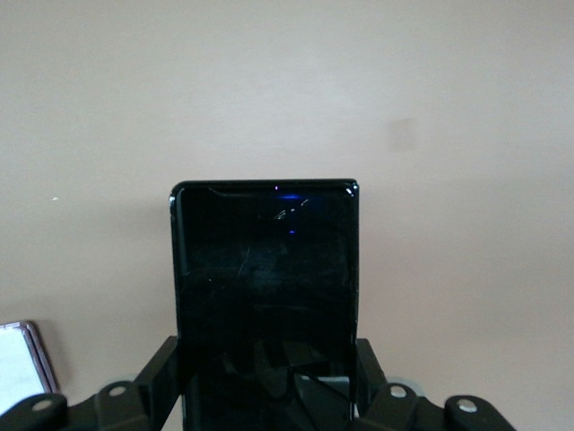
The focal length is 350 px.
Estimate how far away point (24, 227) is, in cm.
31.0
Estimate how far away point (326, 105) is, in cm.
30.7
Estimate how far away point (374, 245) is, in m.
0.335
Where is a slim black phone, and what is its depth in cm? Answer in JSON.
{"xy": [265, 250], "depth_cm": 13.2}
